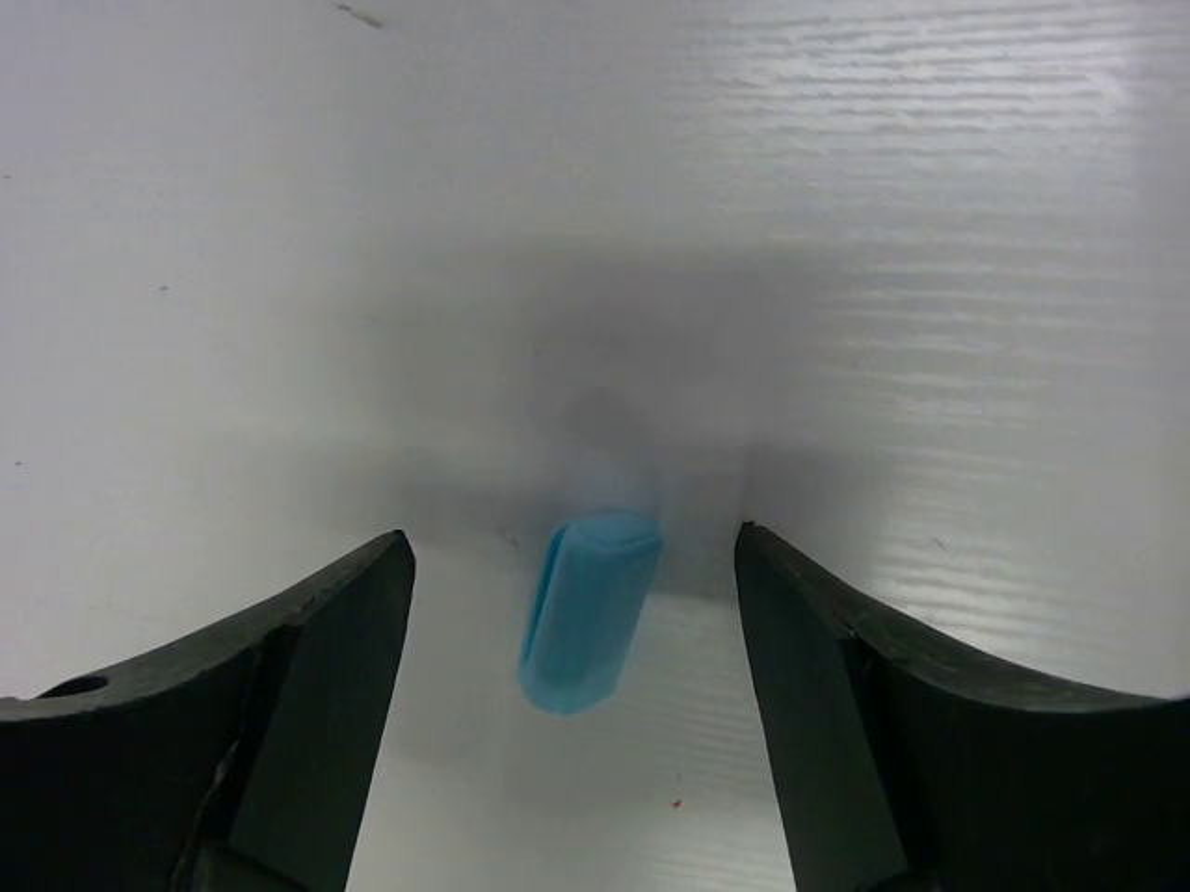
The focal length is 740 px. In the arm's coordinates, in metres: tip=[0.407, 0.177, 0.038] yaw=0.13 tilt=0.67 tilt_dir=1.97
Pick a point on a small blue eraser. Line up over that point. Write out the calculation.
Small blue eraser: at (601, 558)
Going straight down, the gripper lands at: (573, 544)
Gap right in the image ≈ 0.006 m
Gap up in the image ≈ -0.003 m
Image right, in the arm's axes = (cos(yaw), sin(yaw)) = (cos(0.13), sin(0.13)) = (0.992, 0.130)
Image up, in the arm's axes = (-sin(yaw), cos(yaw)) = (-0.130, 0.992)
Move = gap right * image right + gap up * image up = 0.006 * (0.992, 0.130) + (-0.003) * (-0.130, 0.992) = (0.006, -0.002) m
Goal = tip + move = (0.407, 0.177) + (0.006, -0.002) = (0.413, 0.175) m
Length of the move = sqrt(0.006^2 + (-0.002)^2) = 0.006 m
Lined up before moving (within 0.02 m)? 0.006 < 0.02, so yes
